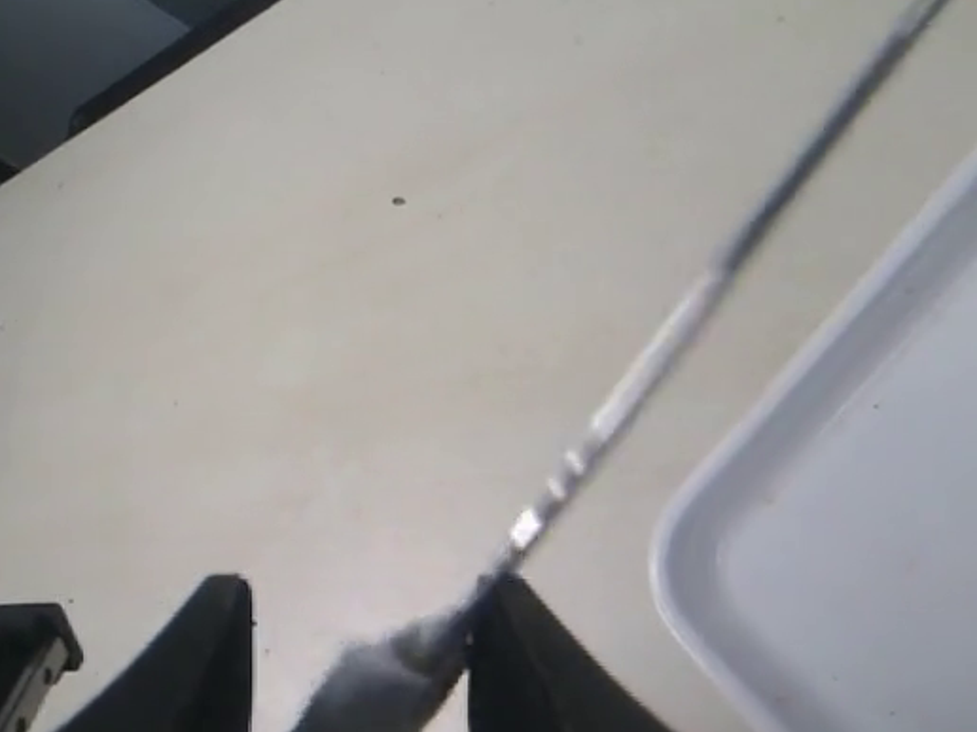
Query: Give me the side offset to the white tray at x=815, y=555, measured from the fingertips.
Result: It comes to 125 millimeters to the right.
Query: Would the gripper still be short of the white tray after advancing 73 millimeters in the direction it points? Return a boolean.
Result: true
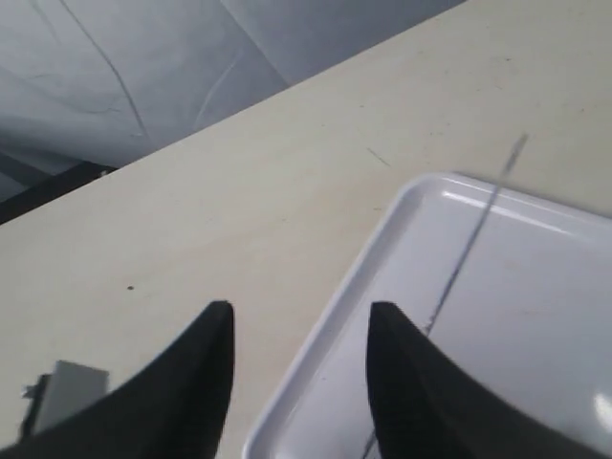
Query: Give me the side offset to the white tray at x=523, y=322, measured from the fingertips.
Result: It comes to 132 millimeters to the right.
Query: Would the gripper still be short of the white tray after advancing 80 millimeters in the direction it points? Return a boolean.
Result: true
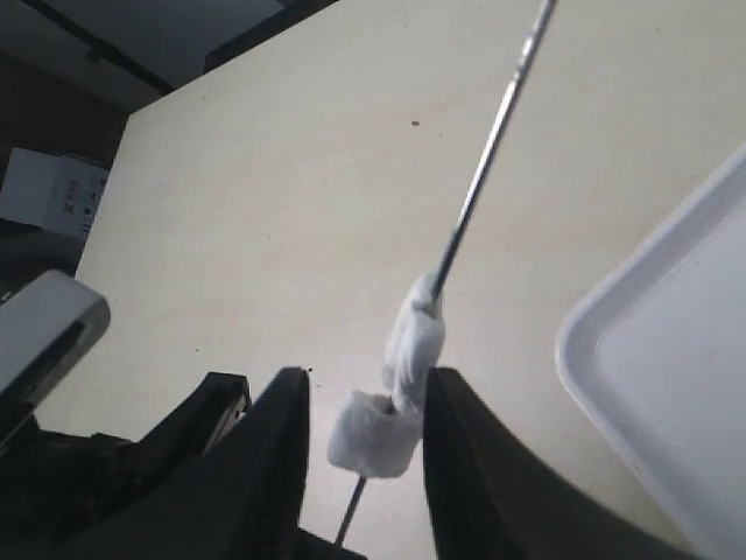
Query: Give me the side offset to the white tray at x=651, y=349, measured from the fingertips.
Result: It comes to 134 millimeters to the right.
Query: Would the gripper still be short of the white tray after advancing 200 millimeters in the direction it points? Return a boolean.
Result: false
